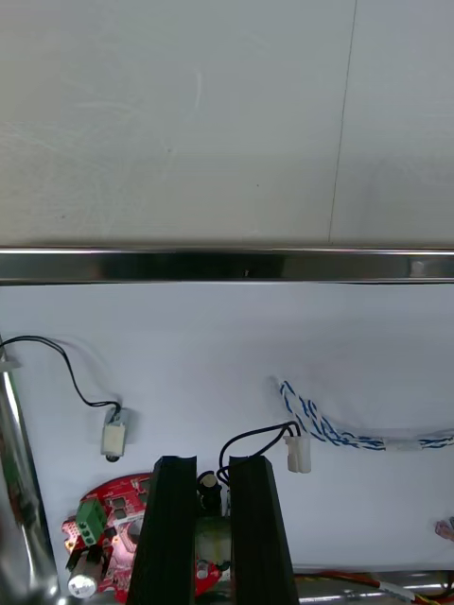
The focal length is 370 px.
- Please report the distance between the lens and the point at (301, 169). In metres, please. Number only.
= 0.147
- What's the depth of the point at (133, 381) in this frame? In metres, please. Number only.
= 0.175
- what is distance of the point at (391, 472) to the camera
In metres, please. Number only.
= 0.212
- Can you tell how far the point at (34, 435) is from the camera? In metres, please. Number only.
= 0.183
